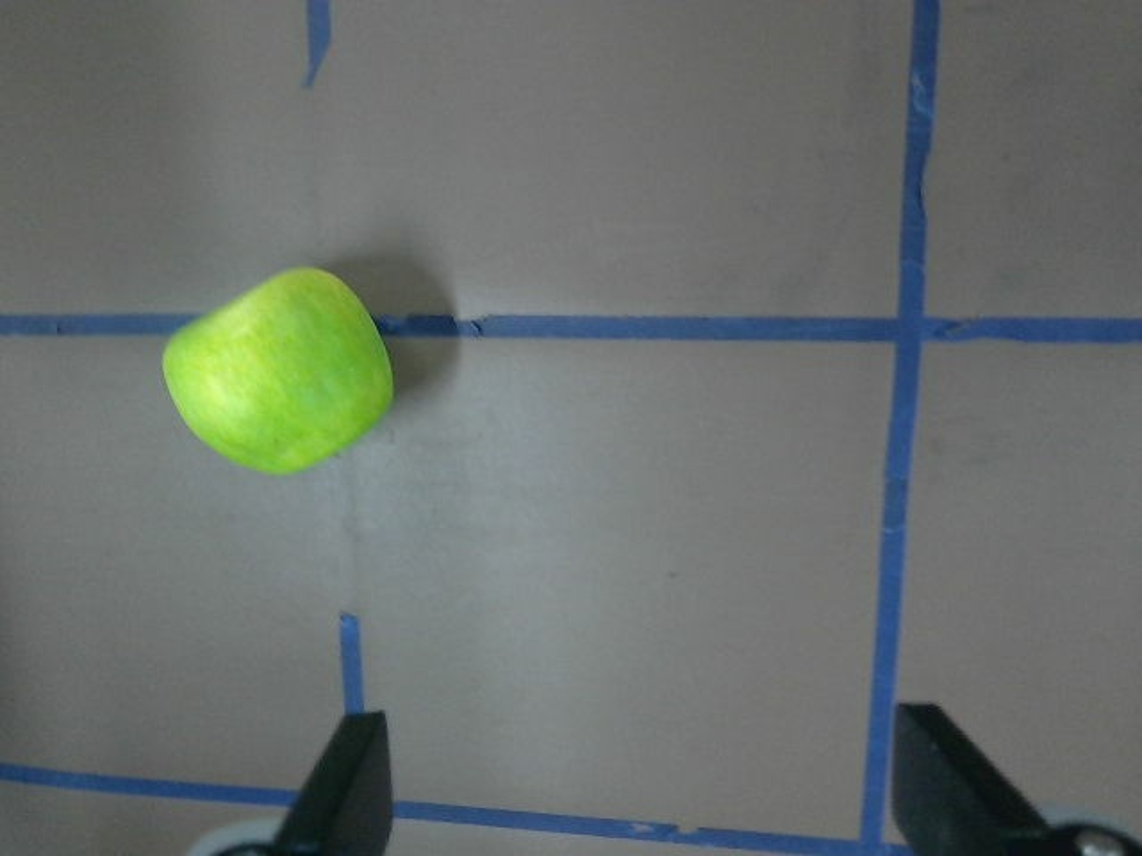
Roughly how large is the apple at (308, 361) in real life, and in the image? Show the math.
True size ~ 7.7 cm
Edge pixels: (189, 427), (374, 326)
Size in pixels = sqrt((374 - 189)**2 + (427 - 326)**2) = 211 px
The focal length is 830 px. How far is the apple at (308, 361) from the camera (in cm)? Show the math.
Distance from the camera = focal length * true size / size in pixels = 830 * 7.7 / 211 = 30.3 cm
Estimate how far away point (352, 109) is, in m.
0.348
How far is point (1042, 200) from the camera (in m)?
0.318
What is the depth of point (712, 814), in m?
0.389
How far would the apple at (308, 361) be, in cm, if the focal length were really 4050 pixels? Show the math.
Distance from the camera = focal length * true size / size in pixels = 4050 * 7.7 / 211 = 147.8 cm
